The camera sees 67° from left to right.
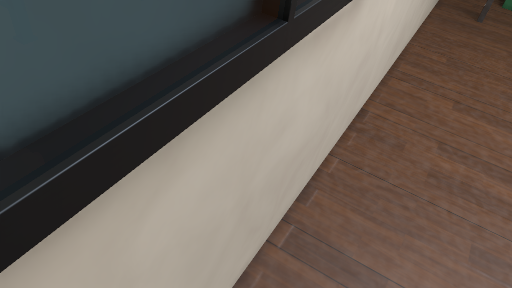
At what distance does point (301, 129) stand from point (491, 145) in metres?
1.568

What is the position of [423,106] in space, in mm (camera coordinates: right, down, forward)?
(1071, -240, 2458)

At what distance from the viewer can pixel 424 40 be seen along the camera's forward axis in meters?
3.229

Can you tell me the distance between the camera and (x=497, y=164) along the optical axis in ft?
6.930

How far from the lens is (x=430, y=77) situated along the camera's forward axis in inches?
108.60

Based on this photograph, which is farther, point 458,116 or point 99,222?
point 458,116

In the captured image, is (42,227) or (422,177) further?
(422,177)

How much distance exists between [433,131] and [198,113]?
210.6cm

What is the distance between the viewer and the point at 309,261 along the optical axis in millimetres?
1509

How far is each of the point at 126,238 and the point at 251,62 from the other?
0.325 meters

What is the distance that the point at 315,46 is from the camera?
0.993 m

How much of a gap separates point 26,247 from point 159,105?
0.178 metres

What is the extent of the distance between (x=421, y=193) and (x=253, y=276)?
3.145ft

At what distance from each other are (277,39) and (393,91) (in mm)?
2146

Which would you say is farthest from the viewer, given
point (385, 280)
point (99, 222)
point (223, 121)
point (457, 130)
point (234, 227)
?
point (457, 130)

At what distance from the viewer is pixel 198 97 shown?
0.466 meters

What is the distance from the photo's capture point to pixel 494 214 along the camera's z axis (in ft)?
5.992

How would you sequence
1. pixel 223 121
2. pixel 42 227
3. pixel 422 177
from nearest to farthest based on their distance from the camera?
1. pixel 42 227
2. pixel 223 121
3. pixel 422 177

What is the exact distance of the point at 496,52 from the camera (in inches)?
127.27

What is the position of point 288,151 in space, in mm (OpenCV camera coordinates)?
(104, 24, 1233)

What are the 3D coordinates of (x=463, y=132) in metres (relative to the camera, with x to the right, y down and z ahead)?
(1.241, -0.069, 2.299)

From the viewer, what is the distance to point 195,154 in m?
0.664

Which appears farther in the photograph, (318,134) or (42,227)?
(318,134)
